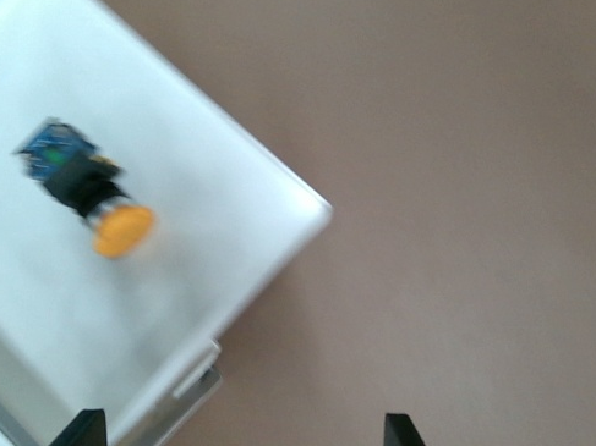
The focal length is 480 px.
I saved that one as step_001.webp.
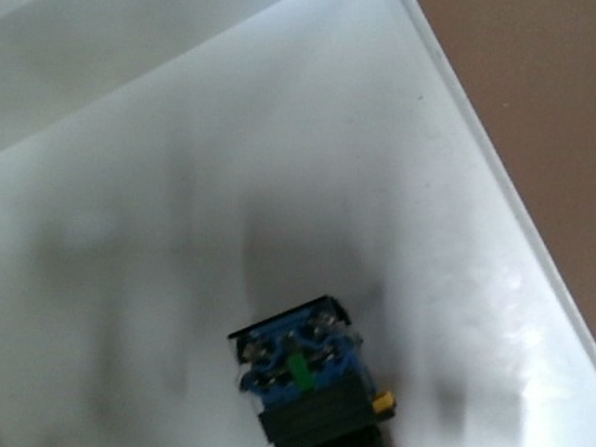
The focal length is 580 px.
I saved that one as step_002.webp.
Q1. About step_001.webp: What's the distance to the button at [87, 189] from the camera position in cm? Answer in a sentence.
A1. The z-distance from the camera to the button at [87, 189] is 26.4 cm.

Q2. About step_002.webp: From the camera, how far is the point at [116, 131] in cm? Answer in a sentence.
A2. The camera's distance to the point at [116, 131] comes out to 21.8 cm.

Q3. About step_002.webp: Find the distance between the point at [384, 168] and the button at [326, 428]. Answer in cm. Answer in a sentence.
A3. A string stretched from the point at [384, 168] to the button at [326, 428] would measure 8.9 cm.

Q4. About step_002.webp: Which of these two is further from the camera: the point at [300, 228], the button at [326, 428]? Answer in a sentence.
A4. Checking the point at [300, 228] against the button at [326, 428], the farther from the camera turns out to be the point at [300, 228].

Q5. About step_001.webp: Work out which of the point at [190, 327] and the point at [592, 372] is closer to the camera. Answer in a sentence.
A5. Between the point at [190, 327] and the point at [592, 372], the one more in the foreground is the point at [190, 327].

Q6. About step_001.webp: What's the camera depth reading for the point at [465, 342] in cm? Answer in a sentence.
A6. The point at [465, 342] is at a depth of 46.1 cm.

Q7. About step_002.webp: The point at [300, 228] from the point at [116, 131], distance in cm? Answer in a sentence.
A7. Measured in 3D, the distance from the point at [300, 228] to the point at [116, 131] is 7.5 cm.

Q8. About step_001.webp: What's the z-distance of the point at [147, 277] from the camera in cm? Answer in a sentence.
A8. The photo places the point at [147, 277] at a depth of 28.4 cm.

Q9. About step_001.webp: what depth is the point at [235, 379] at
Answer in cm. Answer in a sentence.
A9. By my estimate, the point at [235, 379] is 47.7 cm from the camera.

